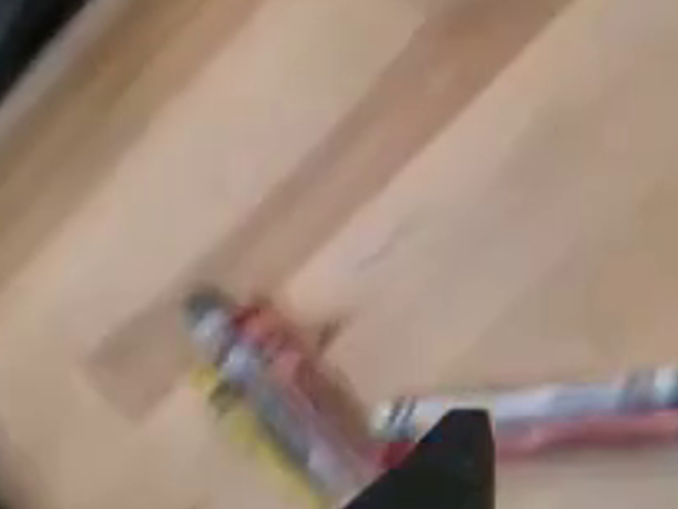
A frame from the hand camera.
The point at 430,14 closer than 40 cm to the lens?
=> yep
Compute the depth of the point at 530,207 in camera coordinates.
=> 26 cm
How distant is the point at 330,311 from the point at 486,291?
=> 4 cm
Estimate the true distance between the point at 167,168 and the point at 390,24.
=> 7 cm
distance camera the point at 486,291
=> 27 cm
